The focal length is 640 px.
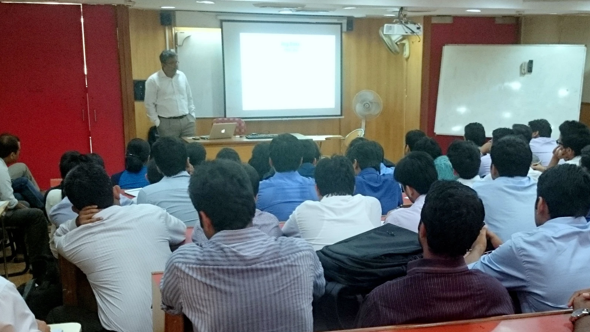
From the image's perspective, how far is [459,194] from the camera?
194 cm

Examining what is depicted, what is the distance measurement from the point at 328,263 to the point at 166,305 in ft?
1.97

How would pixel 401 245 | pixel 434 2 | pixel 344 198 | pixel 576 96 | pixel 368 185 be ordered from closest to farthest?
pixel 401 245 < pixel 344 198 < pixel 368 185 < pixel 434 2 < pixel 576 96

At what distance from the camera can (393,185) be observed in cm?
395

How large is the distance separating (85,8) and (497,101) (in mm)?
5332

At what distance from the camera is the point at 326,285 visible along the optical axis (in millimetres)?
2227

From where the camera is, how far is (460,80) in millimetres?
8905

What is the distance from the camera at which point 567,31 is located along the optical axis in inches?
362

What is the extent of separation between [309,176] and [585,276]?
8.64 ft

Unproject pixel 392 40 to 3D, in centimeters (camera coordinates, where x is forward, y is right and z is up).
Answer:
(921, 140, 179)

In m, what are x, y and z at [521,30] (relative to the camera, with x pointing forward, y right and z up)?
(9.58, 3.44, 2.06)

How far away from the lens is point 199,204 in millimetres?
2082

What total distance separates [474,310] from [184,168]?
2.32 m

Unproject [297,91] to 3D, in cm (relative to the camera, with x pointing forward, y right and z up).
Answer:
(900, 4, 103)

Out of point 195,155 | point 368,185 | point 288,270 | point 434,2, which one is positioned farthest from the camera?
point 434,2

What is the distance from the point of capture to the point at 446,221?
186 cm

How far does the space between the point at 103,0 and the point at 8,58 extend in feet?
4.57

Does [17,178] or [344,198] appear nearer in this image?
[344,198]

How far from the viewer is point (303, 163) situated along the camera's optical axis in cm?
494

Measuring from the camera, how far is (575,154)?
5.12 metres

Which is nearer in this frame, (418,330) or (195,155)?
(418,330)

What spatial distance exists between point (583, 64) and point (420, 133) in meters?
3.58

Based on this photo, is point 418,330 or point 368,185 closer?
point 418,330
